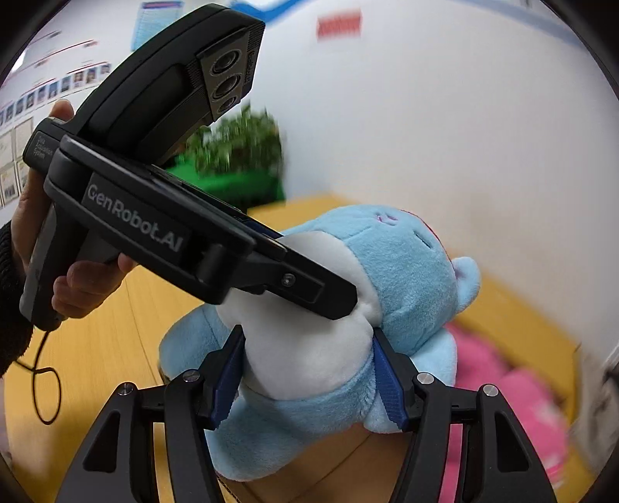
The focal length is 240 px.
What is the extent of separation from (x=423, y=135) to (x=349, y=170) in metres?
0.32

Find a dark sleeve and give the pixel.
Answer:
(12, 302)

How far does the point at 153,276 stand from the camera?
0.41m

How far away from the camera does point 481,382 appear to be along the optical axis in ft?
0.57

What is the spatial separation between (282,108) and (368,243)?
1.12 metres

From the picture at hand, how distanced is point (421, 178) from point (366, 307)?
2.288ft

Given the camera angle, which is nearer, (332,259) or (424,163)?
(332,259)

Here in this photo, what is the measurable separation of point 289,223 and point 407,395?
2.003ft

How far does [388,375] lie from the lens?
85 millimetres

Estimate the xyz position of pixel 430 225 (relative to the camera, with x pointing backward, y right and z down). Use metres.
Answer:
(-0.681, 0.401, -0.129)

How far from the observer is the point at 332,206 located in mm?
808

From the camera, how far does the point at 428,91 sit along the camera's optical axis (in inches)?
19.68

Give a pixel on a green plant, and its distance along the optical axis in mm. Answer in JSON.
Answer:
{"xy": [236, 143], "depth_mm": 895}

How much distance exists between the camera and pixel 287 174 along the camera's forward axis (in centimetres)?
108.6

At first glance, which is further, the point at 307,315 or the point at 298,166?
the point at 298,166

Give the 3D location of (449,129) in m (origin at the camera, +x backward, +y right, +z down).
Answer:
(-0.516, 0.419, -0.398)

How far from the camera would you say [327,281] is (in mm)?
97

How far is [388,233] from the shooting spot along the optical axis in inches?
4.60

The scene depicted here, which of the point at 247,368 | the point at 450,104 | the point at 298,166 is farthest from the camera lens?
the point at 298,166
